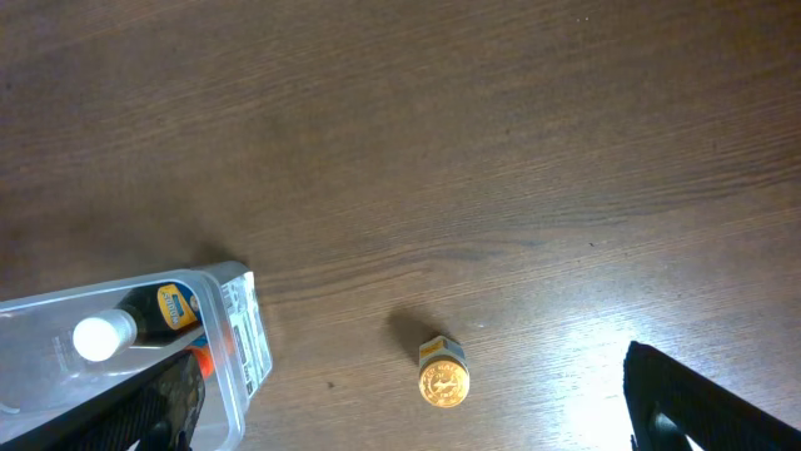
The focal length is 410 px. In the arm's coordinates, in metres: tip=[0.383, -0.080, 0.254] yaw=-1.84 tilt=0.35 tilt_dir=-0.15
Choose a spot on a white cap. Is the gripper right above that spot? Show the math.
White cap: at (104, 336)
Where the gripper would land: (411, 241)
Gap right in the picture ≈ -0.194 m
Gap up in the picture ≈ -0.050 m
Picture right, in the arm's axes = (cos(yaw), sin(yaw)) = (cos(-1.84), sin(-1.84)) = (-0.266, -0.964)
Picture up, in the arm's axes = (-sin(yaw), cos(yaw)) = (0.964, -0.266)
Move = gap right · picture right + gap up · picture up = -0.194 · (-0.266, -0.964) + (-0.050) · (0.964, -0.266) = (0.003, 0.200) m
Target = tip + move = (0.383, -0.080) + (0.003, 0.200) = (0.386, 0.120) m
Length of the move = √(0.003² + 0.200²) = 0.200 m
Lined up (within 0.02 m)? 0.200 ≥ 0.02, so no
